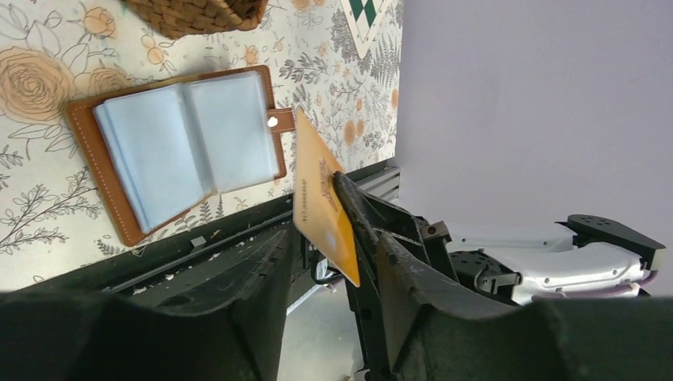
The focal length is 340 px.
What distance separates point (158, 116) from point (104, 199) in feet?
0.223

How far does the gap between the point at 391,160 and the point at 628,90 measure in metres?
0.436

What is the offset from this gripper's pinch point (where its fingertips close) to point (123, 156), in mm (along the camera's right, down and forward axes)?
(-142, -44, 77)

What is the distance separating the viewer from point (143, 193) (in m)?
0.243

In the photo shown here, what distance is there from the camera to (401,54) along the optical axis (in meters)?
0.731

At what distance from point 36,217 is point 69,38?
0.351ft

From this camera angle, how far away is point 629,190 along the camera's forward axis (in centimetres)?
60.8

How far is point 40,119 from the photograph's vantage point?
0.631 feet

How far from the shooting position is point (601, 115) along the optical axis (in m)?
0.601

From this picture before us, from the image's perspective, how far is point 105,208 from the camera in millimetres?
230

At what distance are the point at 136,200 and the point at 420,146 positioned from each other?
24.57 inches

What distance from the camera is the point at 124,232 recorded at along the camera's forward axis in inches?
9.42

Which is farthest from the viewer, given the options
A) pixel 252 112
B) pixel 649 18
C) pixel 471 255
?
pixel 649 18

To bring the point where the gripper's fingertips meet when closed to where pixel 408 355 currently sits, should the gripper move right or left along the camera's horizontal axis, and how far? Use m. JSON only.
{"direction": "right", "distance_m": 0.017}

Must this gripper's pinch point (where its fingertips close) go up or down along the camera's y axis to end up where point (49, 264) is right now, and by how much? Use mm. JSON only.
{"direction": "down", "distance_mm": 24}

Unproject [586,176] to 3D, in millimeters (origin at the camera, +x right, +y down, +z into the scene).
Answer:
(464, -33, 632)

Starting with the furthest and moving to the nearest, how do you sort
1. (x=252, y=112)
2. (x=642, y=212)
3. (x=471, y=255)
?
(x=642, y=212) → (x=471, y=255) → (x=252, y=112)

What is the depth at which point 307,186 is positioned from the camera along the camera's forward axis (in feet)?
0.495

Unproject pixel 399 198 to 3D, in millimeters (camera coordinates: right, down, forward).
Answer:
(146, 9, 815)

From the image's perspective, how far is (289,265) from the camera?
12.3 centimetres

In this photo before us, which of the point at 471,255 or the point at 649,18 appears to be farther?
the point at 649,18

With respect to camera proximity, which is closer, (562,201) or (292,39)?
(292,39)

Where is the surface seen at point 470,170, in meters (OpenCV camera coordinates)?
(0.281, -0.051, 0.725)

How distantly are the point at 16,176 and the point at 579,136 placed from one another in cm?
76.6

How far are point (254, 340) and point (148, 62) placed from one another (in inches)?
9.52

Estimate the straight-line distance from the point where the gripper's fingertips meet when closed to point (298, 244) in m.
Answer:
0.309

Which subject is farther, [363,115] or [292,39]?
[363,115]
